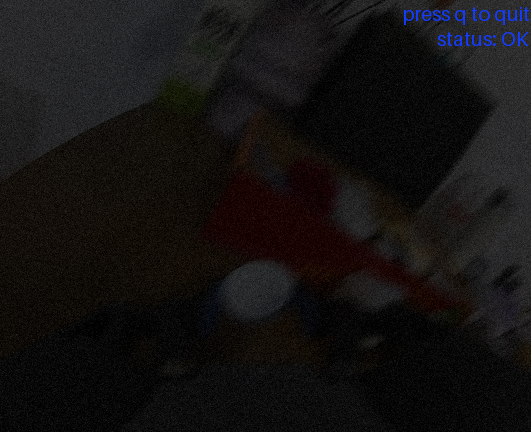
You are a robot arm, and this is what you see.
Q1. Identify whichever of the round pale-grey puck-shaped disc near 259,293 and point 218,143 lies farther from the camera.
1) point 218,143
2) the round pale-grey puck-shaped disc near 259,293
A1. 1) point 218,143

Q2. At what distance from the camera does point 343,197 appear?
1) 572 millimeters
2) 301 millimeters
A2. 2) 301 millimeters

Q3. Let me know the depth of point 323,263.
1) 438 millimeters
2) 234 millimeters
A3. 2) 234 millimeters

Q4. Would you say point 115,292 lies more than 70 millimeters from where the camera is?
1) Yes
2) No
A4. 1) Yes

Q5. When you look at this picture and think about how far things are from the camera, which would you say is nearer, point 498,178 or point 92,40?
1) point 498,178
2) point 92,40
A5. 2) point 92,40

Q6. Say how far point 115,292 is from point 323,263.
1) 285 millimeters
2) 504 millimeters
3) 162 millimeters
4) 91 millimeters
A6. 3) 162 millimeters

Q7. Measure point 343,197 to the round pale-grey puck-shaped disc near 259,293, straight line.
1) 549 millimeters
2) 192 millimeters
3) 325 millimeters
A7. 2) 192 millimeters

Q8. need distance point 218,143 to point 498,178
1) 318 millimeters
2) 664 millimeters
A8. 2) 664 millimeters

